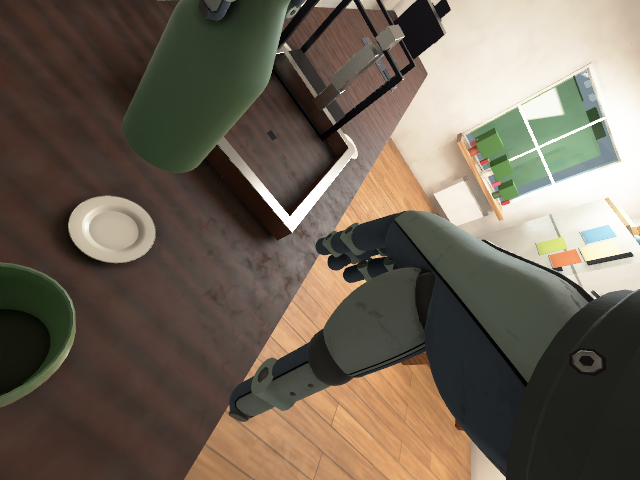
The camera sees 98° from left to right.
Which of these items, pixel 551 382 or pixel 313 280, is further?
pixel 313 280

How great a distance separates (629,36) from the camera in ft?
9.09

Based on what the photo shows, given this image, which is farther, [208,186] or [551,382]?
[208,186]

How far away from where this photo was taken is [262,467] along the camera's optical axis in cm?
134.0

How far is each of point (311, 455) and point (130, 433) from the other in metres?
1.52

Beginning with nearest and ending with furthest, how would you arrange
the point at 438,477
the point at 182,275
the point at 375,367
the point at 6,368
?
the point at 375,367 < the point at 6,368 < the point at 182,275 < the point at 438,477

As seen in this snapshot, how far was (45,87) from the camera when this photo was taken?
432 mm

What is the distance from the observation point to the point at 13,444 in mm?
301

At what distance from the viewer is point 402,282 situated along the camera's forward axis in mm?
79

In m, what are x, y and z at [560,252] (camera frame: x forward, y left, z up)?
(3.141, -2.717, -0.141)

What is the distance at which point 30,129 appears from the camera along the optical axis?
15.80 inches

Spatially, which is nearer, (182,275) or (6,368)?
(6,368)

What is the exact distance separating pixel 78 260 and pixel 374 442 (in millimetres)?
2170

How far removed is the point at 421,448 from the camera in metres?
2.27

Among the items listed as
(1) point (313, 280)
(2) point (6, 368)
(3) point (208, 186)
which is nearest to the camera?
(2) point (6, 368)

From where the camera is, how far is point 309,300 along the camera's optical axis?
1.92 meters

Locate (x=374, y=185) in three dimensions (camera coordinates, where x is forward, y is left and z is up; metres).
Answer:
(3.254, -0.638, 0.638)

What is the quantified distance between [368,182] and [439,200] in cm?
164.3

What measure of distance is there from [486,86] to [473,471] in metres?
4.23

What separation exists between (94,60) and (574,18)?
4.27 m

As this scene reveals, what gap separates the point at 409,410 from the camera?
7.605 feet

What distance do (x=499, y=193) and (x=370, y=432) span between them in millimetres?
3485

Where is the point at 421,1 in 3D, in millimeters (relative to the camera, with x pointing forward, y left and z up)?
(2255, -823, 1935)
